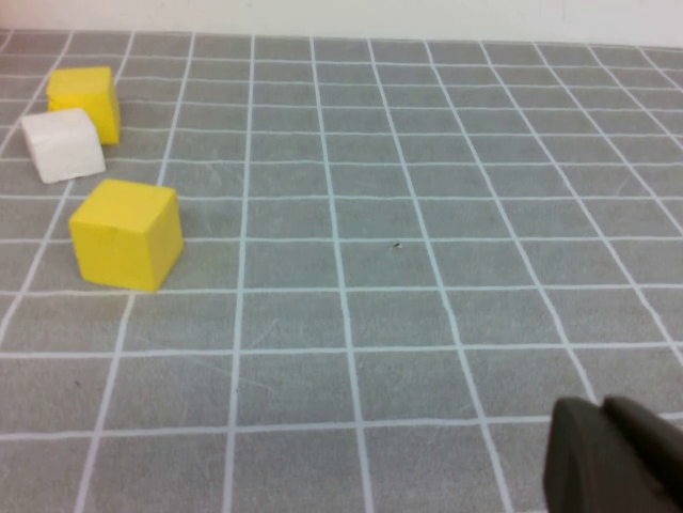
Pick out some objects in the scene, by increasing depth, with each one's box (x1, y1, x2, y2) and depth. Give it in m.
yellow cube: [69, 180, 184, 292], 0.281 m
white cube: [21, 109, 106, 184], 0.359 m
yellow cube: [47, 67, 121, 144], 0.381 m

